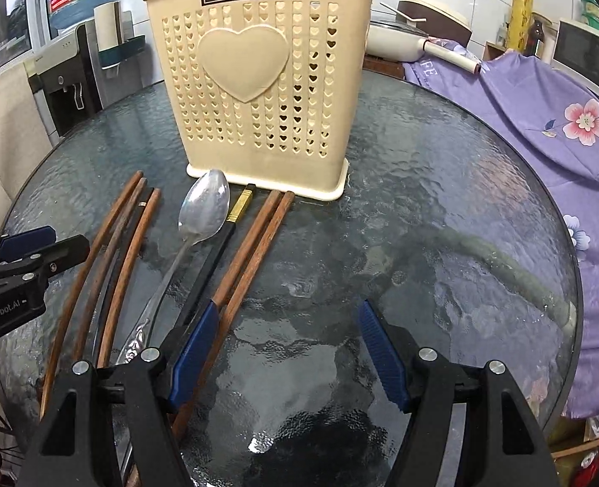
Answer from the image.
In this photo, of pixel (470, 59) and pixel (461, 222), the more distant one is pixel (470, 59).
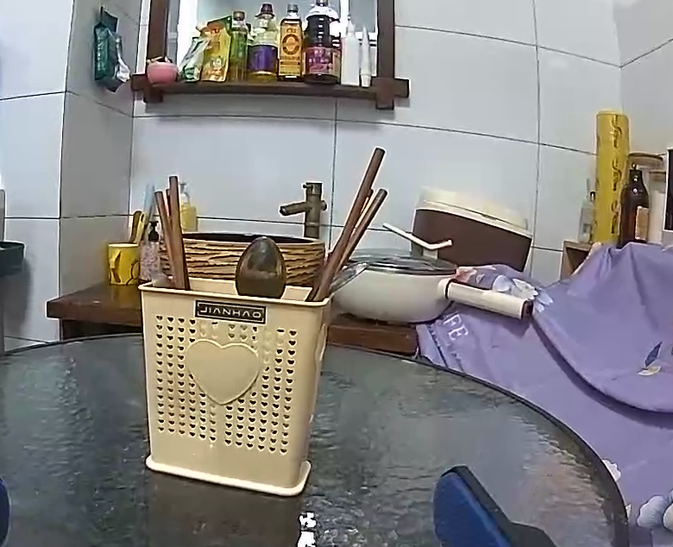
In this photo, of pixel (251, 457) and pixel (132, 386), the more distant one is pixel (132, 386).
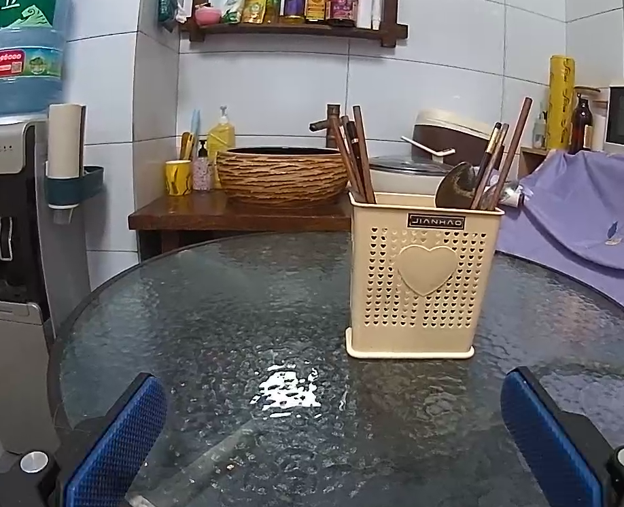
In this photo, of pixel (293, 163) and pixel (199, 122), the more distant one is pixel (199, 122).
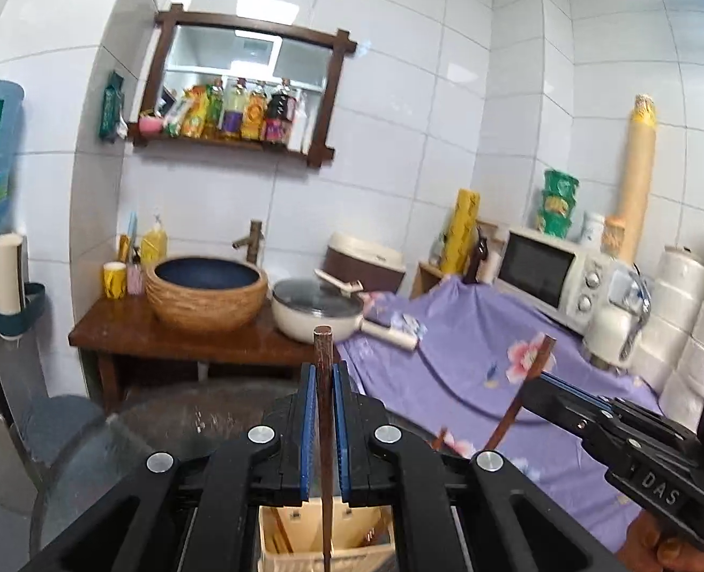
In this photo, of pixel (491, 232) and pixel (306, 294), the more distant one is pixel (491, 232).
